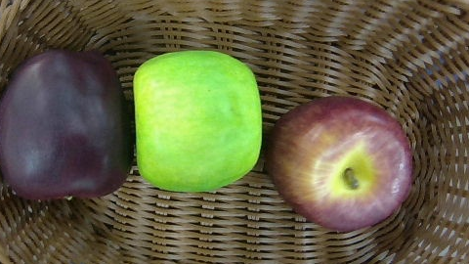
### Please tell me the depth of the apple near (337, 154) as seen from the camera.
The apple near (337, 154) sits about 24.0 centimetres away.

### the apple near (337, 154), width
Somewhere near 7.4 centimetres.

